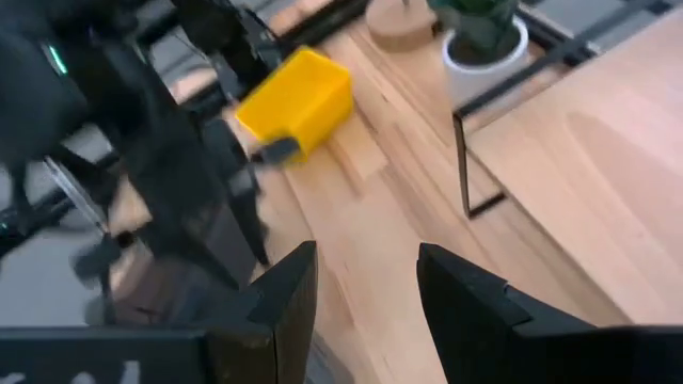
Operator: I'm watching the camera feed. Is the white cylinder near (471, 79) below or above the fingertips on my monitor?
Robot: above
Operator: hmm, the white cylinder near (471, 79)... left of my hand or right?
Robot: right
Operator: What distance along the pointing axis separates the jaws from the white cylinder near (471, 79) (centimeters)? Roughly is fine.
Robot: 33cm
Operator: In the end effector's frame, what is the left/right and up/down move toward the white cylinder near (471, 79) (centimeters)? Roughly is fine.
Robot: 14cm right, 4cm up
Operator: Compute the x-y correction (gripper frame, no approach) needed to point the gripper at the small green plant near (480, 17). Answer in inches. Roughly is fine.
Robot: 5in right, 4in up
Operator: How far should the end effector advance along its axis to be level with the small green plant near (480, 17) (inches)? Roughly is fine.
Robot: 11in
